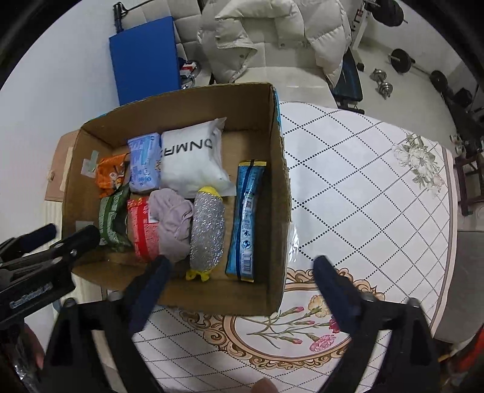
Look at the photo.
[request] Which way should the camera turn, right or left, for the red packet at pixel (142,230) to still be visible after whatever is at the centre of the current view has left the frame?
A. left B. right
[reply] A.
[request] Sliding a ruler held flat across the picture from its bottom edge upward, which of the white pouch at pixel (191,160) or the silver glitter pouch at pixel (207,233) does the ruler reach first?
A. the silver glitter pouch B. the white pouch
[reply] A.
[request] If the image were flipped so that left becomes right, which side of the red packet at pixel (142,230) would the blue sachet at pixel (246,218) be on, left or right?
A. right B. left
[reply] B.
